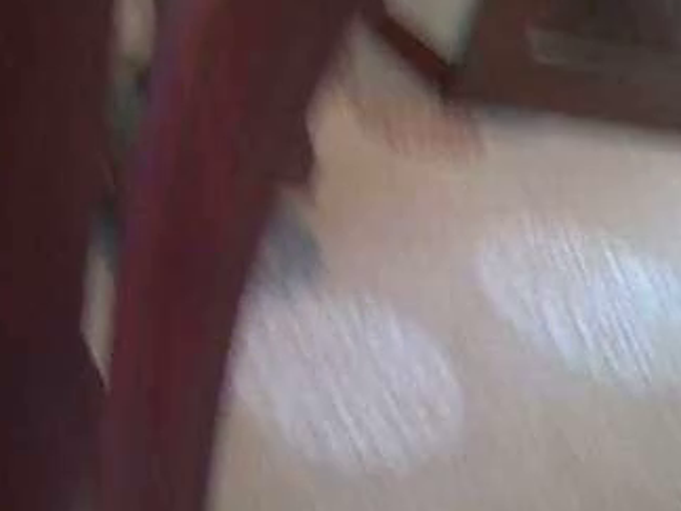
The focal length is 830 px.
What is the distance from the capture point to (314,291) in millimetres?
1240

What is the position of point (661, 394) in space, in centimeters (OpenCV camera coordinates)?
(47.4, 20.8, 124.3)

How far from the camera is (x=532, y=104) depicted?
2016 mm

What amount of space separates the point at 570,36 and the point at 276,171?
5.644 feet

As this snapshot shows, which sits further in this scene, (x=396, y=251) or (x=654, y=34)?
(x=654, y=34)

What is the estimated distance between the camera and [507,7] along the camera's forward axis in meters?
1.88

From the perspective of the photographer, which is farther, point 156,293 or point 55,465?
point 55,465

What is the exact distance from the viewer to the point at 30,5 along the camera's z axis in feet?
2.11

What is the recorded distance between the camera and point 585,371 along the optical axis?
4.089 feet

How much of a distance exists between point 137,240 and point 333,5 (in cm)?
14.2

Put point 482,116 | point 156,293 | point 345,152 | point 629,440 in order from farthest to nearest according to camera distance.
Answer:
point 482,116 → point 345,152 → point 629,440 → point 156,293

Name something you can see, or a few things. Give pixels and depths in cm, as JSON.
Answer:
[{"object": "table leg", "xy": [209, 207], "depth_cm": 38.0}]

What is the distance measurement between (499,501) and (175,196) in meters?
0.74

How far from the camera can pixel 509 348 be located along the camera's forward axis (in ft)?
4.09

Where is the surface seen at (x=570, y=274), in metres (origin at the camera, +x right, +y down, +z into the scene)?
(0.399, 0.037, 1.477)

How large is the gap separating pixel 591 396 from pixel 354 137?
77.0cm

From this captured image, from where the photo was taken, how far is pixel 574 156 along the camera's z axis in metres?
1.93

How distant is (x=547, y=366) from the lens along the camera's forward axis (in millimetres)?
1227
